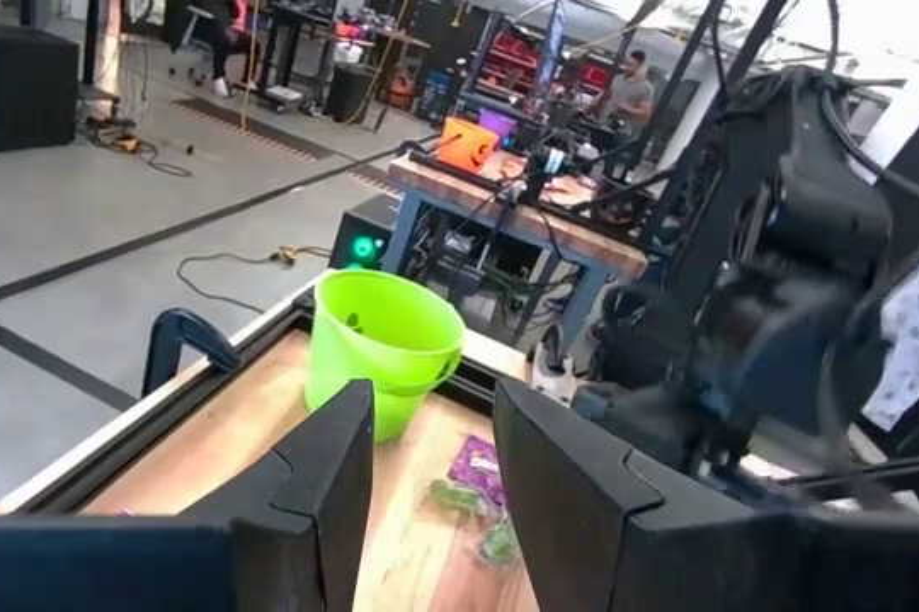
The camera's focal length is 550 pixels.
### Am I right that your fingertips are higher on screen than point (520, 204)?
No.

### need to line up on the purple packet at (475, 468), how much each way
7.0 centimeters right and 26.5 centimeters down in the gripper frame.

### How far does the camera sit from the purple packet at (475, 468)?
About 52.5 centimeters from the camera.

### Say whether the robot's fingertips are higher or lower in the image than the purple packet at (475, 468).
In the image, the robot's fingertips appear higher than the purple packet at (475, 468).

